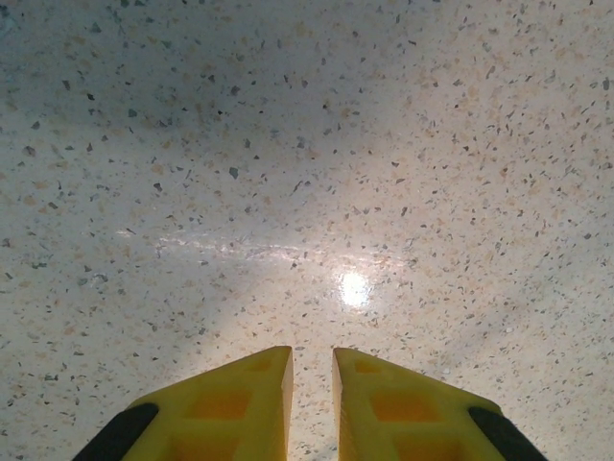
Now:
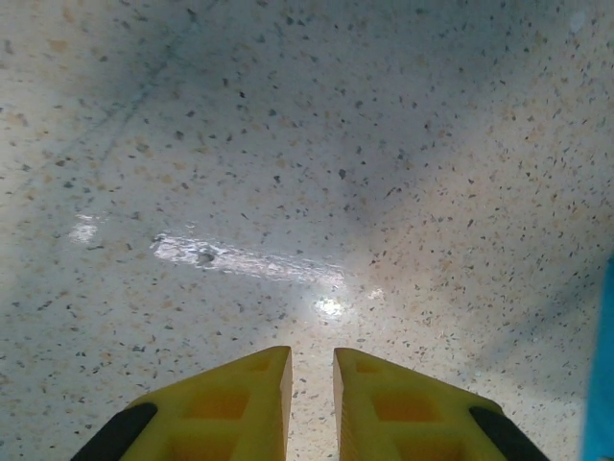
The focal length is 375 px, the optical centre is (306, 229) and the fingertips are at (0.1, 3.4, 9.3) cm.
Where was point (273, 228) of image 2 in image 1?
[166, 239]
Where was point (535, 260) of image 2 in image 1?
[494, 245]
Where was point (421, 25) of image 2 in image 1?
out of view
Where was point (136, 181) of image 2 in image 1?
out of view
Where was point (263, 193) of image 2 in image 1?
[145, 204]
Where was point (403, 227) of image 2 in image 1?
[321, 224]
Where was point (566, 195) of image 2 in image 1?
[519, 167]
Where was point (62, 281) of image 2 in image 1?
out of view
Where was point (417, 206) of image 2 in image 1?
[334, 199]
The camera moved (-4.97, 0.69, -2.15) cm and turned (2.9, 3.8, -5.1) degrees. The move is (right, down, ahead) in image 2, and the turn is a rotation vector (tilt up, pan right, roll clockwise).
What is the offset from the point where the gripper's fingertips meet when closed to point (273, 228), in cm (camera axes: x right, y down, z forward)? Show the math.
In image 1: (166, 239)
Lens distortion: small
Corrected for the turn = (166, 239) rotated by (-2.9, -3.8, 5.1) degrees = (135, 245)
Disparity in x = 135 - 273 = -138 px
Pixels from centre = 135 - 306 = -171 px
Depth = (focal length × move right - pixels from centre × move ahead) / disparity = (375 × (-4.97) - (-171) × (-2.15)) / (-138) = (-1863.75 - 367.65) / (-138) = -2231.4 / (-138) = 16.2 cm
Right of the camera = (x - centre x) × depth / focal length = (273 - 306) × 16.2 / 375 = -1.4 cm
Down from the camera = (y - centre y) × depth / focal length = (228 - 229) × 16.2 / 375 = 0.0 cm
Offset = (right, down, depth) - fingertips = (-1.4, 0.0, 16.2) - (0.1, 3.4, 9.3) = (-1.5, -3.4, 6.9) cm
Is that point where the fingertips would close? no
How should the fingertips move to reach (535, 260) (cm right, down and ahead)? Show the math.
In image 1: (494, 245)
Lens distortion: small
Corrected for the turn = (494, 245) rotated by (-2.9, -3.8, 5.1) degrees = (462, 278)
Disparity in x = 462 - 535 = -73 px
Pixels from centre = 462 - 306 = 156 px
Depth = (focal length × move right - pixels from centre × move ahead) / disparity = (375 × (-4.97) - 156 × (-2.15)) / (-73) = (-1863.75 - (-335.4)) / (-73) = -1528.35 / (-73) = 20.9 cm
Right of the camera ≈ 13.0 cm
Down from the camera ≈ 1.7 cm
Offset = (right, down, depth) - fingertips = (13.0, 1.7, 20.9) - (0.1, 3.4, 9.3) = (12.9, -1.7, 11.6) cm
Is that point where the fingertips would close? no
